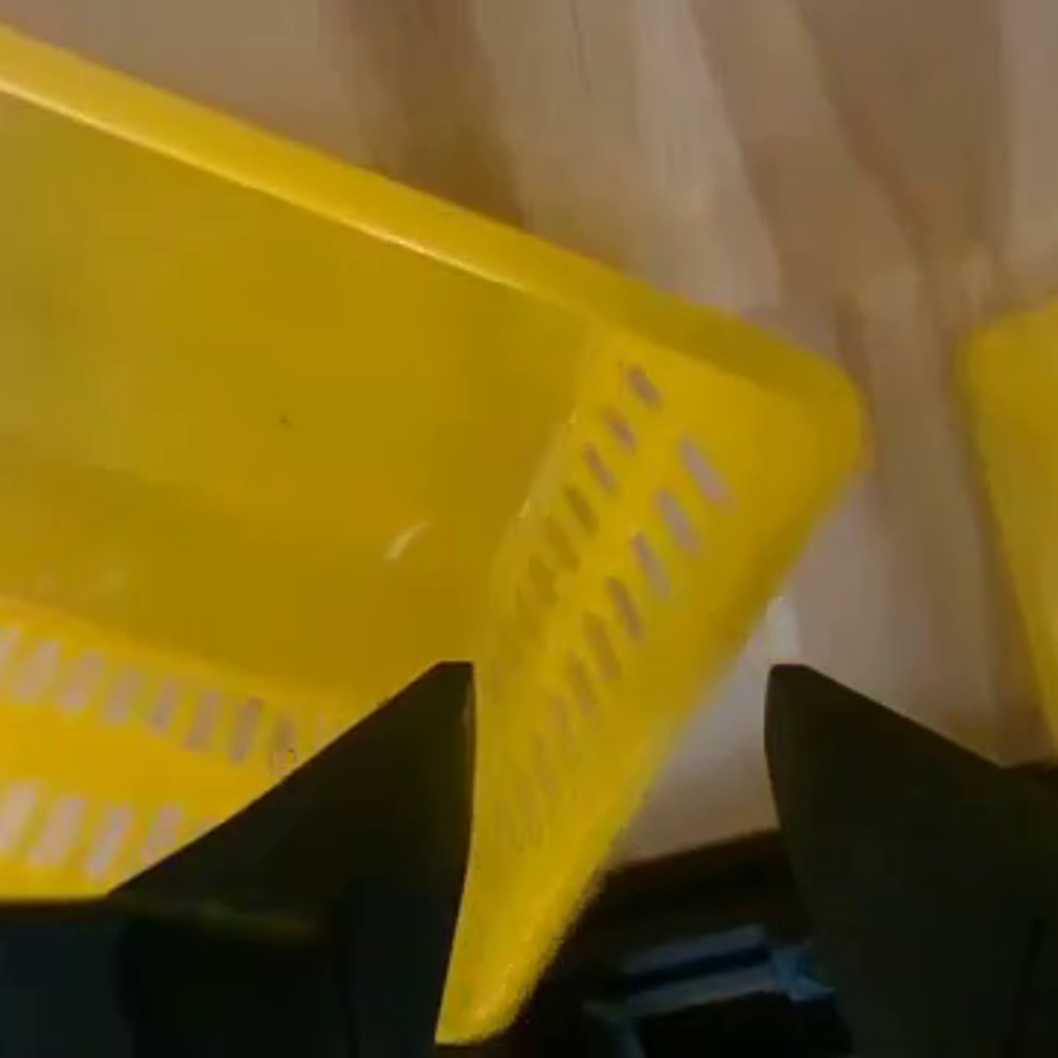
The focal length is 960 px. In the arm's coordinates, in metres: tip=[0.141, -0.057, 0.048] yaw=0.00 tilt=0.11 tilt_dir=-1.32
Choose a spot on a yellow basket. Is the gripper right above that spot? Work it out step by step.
Yellow basket: pixel (121, 436)
Going straight down, the gripper lands at: (592, 524)
Gap right in the picture: about -0.078 m
Gap up in the picture: about 0.011 m
Picture right, in the arm's axes = (cos(yaw), sin(yaw)) = (cos(0.00), sin(0.00)) = (1.000, 0.000)
Picture up, in the arm's axes = (-sin(yaw), cos(yaw)) = (0.000, 1.000)
Move = gap right * picture right + gap up * picture up = -0.078 * (1.000, 0.000) + 0.011 * (0.000, 1.000) = (-0.078, 0.011) m
Target = tip + move = (0.141, -0.057) + (-0.078, 0.011) = (0.063, -0.046) m
Distance to move = sqrt((-0.078)^2 + 0.011^2) = 0.079 m
Lined up (within 0.02 m)? 0.079 >= 0.02, so no
